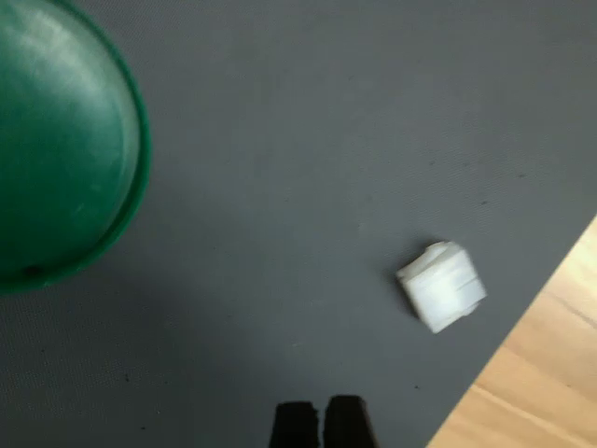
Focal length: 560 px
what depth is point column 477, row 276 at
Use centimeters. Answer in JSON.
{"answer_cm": 22.6}

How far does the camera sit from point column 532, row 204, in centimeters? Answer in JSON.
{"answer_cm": 22.4}

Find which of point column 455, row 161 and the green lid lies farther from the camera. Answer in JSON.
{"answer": "point column 455, row 161"}

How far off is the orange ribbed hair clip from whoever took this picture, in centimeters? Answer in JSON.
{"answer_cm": null}

